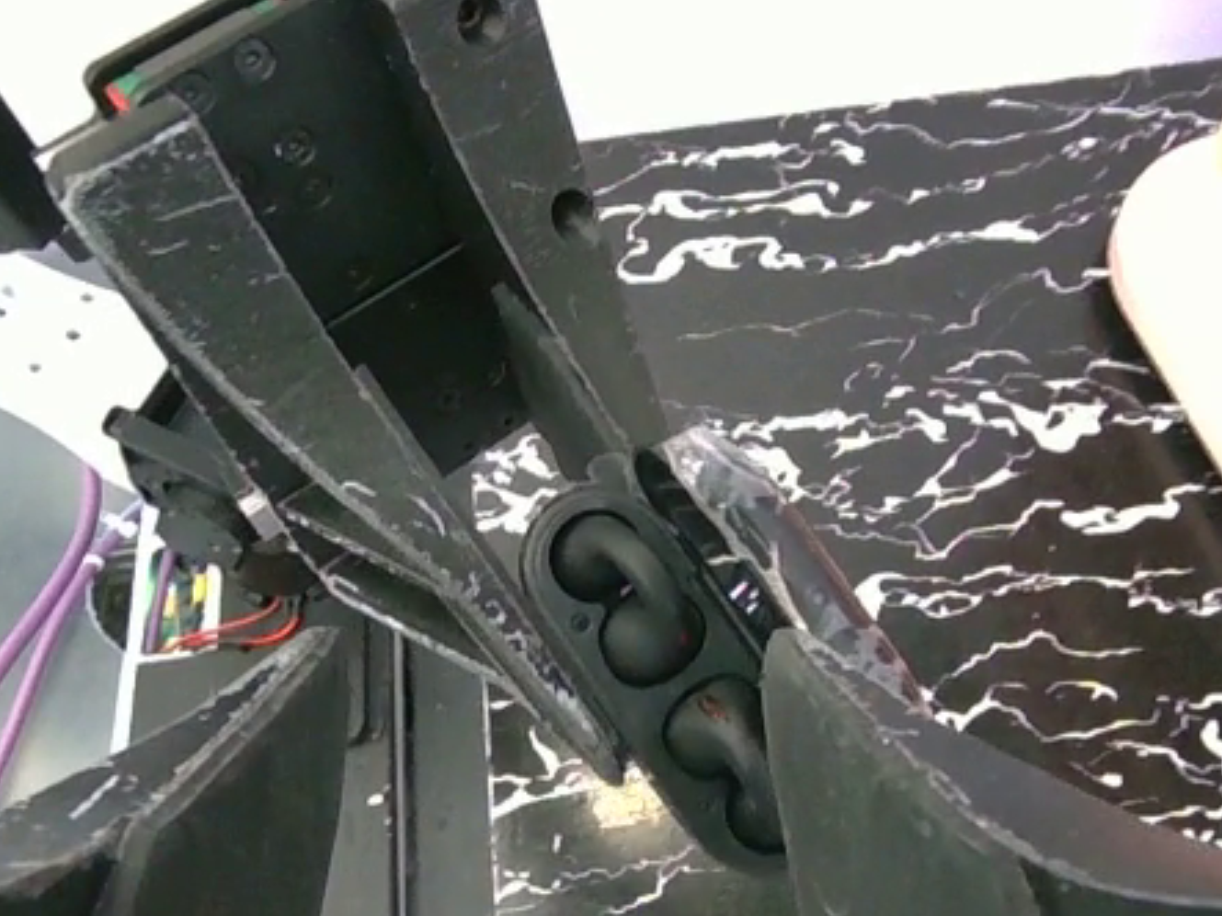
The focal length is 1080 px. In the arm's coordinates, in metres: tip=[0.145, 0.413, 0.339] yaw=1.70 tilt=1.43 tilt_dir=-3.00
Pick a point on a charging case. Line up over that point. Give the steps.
Charging case: pixel (666, 677)
Going straight down, the gripper lands at: (560, 707)
Offset right in the picture: about 0.016 m
Offset up in the picture: about 0.001 m
Picture right, in the arm's axes = (cos(yaw), sin(yaw)) = (cos(1.70), sin(1.70)) = (-0.129, 0.992)
Picture up, in the arm's axes = (-sin(yaw), cos(yaw)) = (-0.992, -0.129)
Move = offset right * picture right + offset up * picture up = 0.016 * (-0.129, 0.992) + 0.001 * (-0.992, -0.129) = (-0.003, 0.016) m
Goal = tip + move = (0.145, 0.413) + (-0.003, 0.016) = (0.142, 0.429) m
Length of the move = sqrt((-0.003)^2 + 0.016^2) = 0.016 m
Lined up already (within 0.02 m)? 0.016 < 0.02, so yes
